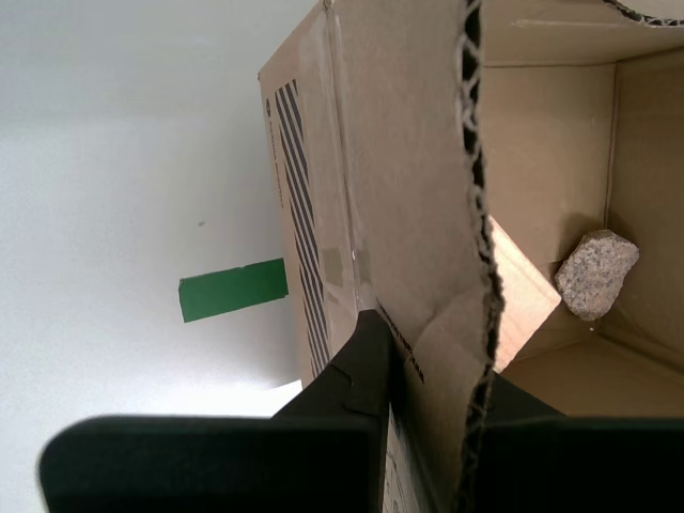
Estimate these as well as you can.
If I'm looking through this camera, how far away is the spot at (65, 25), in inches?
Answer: 6.6 inches
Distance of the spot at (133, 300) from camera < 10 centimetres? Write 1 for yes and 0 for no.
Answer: 0
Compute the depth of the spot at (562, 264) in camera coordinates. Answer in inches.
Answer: 11.8 inches
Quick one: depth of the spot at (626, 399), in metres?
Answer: 0.263 metres
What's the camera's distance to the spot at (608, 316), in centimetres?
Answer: 32.5 centimetres
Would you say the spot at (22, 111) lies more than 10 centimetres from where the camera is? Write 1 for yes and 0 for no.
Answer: 1
